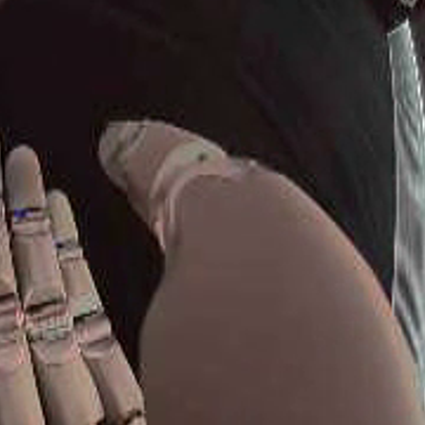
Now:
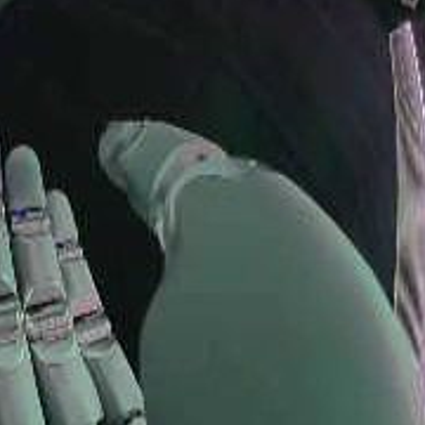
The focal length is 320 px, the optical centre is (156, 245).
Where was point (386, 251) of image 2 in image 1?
[384, 251]
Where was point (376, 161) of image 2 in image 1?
[375, 161]
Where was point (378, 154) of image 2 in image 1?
[377, 154]
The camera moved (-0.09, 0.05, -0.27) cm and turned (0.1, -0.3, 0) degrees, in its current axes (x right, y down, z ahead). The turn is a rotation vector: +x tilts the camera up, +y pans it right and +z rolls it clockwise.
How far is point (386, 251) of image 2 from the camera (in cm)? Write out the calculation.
Match in image 1: (384, 251)
Lens distortion: too large to triangulate
Depth: about 136.5 cm
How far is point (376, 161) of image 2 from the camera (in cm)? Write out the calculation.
Match in image 1: (375, 161)
Lens distortion: too large to triangulate
Depth: about 141.8 cm
